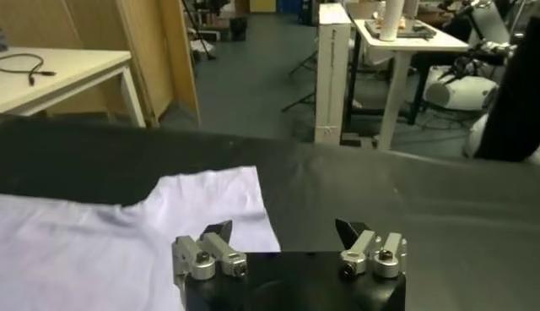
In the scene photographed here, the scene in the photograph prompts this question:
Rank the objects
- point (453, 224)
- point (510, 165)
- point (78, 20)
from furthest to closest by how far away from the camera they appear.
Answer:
point (78, 20) → point (510, 165) → point (453, 224)

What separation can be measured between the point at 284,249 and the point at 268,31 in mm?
5489

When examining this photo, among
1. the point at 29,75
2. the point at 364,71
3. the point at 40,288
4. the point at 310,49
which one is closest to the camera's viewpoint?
the point at 40,288

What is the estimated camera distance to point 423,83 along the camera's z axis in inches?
77.71

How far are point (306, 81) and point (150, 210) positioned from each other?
287.0 cm

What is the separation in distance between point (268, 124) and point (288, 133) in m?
0.211

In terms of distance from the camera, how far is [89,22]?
181.7cm

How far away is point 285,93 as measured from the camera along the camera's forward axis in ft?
9.120

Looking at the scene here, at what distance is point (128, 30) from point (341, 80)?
1.444 metres

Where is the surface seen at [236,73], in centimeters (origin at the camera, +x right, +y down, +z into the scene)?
(-42.0, -102.8, 331.5)

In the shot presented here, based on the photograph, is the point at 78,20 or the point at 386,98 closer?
the point at 78,20

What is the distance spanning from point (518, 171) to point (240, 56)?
390.4 cm

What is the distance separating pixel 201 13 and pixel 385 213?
18.103 ft

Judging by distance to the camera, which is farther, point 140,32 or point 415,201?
point 140,32

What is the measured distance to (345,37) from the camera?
1023 millimetres

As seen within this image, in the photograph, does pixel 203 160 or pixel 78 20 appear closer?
pixel 203 160

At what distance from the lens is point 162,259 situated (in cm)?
31.4

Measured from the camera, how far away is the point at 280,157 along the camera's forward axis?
472 mm

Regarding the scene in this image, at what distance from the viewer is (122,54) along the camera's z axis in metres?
1.117

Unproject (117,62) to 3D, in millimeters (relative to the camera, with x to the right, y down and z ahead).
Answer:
(-602, -383, 1077)

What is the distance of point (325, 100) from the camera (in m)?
1.165

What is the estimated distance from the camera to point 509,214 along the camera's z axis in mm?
356

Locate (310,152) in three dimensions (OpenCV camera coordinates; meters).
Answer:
(0.066, -0.013, 0.481)
